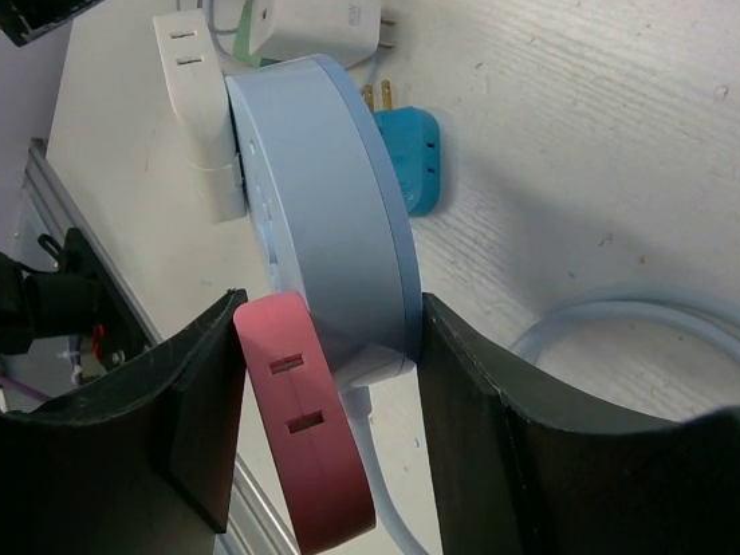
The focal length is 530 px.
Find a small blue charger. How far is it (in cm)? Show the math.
Position in the image: (409, 129)
Edges: (402, 109), (435, 204)
Apparent span = √((435 - 402)² + (204 - 109)²) = 101 px
Physical span ≈ 5.0 cm
Distance = focal length × physical span / apparent span = 530 × 5.0 / 101 = 26.2 cm
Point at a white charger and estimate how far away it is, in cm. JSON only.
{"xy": [304, 15], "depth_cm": 25.2}
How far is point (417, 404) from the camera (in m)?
0.276
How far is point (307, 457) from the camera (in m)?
0.100
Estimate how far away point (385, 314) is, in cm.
12.1
